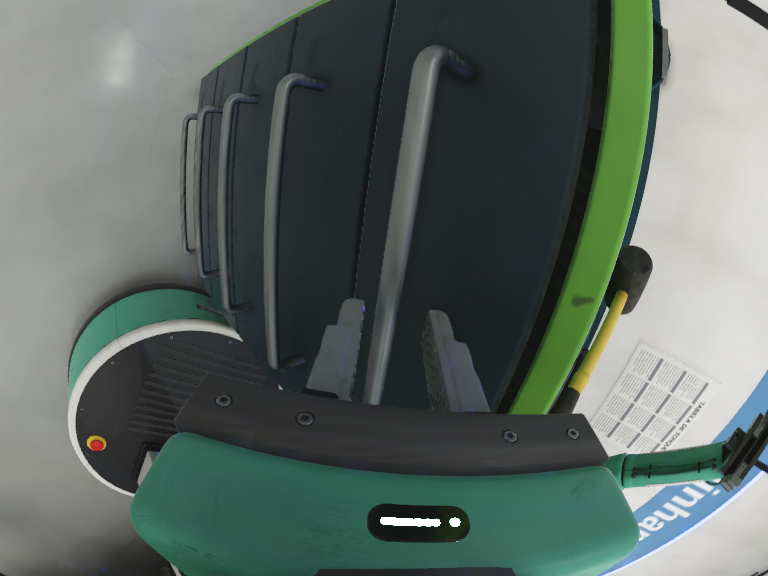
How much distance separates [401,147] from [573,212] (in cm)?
43.2

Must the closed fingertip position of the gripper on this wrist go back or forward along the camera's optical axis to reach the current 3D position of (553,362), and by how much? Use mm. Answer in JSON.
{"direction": "back", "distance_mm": 28}

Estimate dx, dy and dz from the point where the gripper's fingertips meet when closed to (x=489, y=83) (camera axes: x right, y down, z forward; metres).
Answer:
(0.048, -0.119, -0.036)

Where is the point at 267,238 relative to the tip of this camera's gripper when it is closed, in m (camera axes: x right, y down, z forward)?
(-0.097, -0.056, 0.071)

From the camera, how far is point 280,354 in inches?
14.08

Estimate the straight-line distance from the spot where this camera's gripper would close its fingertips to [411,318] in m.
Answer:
0.037

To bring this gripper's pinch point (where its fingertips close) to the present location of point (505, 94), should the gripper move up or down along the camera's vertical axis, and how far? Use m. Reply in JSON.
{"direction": "up", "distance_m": 0.111}

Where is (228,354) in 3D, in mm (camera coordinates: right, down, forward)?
(-335, 143, 613)

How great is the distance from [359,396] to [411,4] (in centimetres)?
29.8

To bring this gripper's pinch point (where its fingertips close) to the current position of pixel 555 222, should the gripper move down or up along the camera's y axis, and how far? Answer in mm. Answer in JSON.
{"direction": "up", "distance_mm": 47}

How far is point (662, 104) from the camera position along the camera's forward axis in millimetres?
718

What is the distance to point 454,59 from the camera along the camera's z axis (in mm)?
116

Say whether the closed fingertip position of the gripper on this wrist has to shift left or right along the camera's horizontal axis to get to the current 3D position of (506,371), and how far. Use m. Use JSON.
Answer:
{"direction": "right", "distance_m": 0.061}

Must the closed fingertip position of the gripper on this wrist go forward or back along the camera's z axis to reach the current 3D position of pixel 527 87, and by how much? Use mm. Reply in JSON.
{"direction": "back", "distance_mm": 48}

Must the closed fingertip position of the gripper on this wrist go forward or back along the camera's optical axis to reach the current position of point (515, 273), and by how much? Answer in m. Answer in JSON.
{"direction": "back", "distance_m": 0.019}

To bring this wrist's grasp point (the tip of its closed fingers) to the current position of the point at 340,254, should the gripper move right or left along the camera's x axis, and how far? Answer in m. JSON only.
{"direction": "left", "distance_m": 0.038}

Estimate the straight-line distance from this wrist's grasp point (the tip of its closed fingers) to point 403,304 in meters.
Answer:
0.039

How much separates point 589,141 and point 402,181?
1.460 feet

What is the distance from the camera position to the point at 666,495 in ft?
3.371

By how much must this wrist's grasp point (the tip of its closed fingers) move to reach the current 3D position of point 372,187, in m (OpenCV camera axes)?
(-0.013, -0.083, 0.035)
